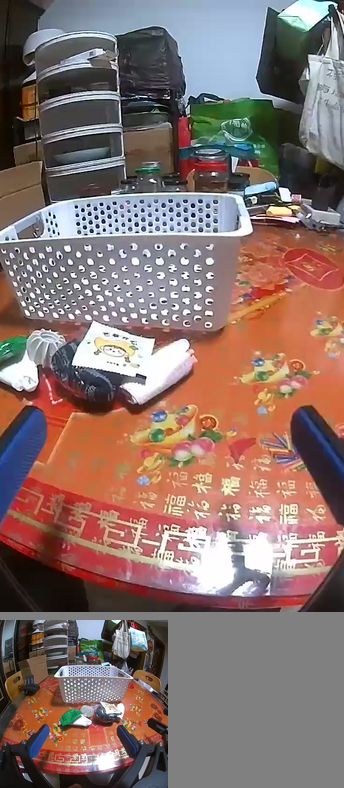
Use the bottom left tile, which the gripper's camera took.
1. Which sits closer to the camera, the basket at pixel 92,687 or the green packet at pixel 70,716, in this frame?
green packet
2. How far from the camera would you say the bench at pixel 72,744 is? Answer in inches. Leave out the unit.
7.7
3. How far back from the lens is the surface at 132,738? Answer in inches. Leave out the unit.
2.8
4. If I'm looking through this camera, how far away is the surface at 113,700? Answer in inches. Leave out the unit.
13.2
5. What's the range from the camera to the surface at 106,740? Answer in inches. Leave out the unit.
8.1
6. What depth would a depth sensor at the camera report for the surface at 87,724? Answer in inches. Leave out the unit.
9.0
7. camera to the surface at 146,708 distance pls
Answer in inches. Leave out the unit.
12.2
